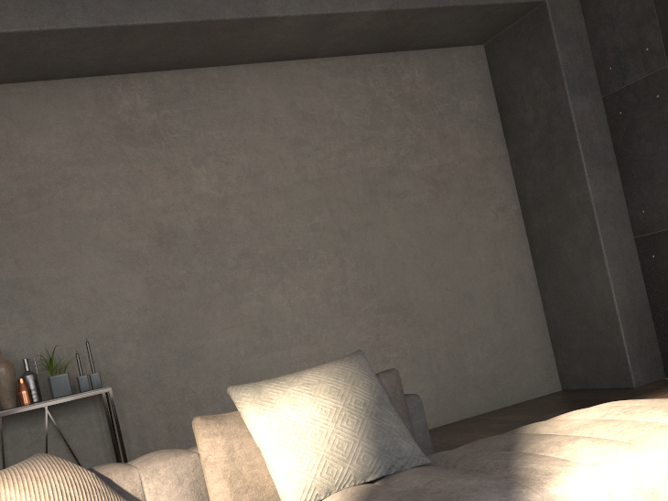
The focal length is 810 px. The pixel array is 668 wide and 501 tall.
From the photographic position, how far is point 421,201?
6.05 meters

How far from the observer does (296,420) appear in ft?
8.36

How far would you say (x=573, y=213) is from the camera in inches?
233

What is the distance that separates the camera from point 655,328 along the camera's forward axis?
579 cm

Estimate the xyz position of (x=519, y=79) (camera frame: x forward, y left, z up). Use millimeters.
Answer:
(6231, -1372, 1262)

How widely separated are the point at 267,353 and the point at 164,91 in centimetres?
186

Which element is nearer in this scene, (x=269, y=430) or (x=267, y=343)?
(x=269, y=430)

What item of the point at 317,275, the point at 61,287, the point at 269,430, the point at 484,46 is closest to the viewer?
the point at 269,430

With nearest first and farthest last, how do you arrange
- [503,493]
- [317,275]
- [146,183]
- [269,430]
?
[503,493] → [269,430] → [146,183] → [317,275]

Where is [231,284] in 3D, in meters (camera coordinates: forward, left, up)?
(5.32, 0.68, -0.22)

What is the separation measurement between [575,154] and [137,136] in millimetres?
3008

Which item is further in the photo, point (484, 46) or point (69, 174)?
point (484, 46)

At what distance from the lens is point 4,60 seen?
461 cm

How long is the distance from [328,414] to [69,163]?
3126mm

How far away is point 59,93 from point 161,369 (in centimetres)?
184

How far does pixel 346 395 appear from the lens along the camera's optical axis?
2648 millimetres

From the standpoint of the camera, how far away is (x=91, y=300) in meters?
4.92

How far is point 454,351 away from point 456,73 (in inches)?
83.6

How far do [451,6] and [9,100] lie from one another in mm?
2893

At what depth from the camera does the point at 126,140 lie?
520 centimetres

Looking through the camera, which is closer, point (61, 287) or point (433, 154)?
point (61, 287)

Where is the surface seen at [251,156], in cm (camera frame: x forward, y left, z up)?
(554, 56, 64)

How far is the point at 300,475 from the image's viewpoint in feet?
7.98
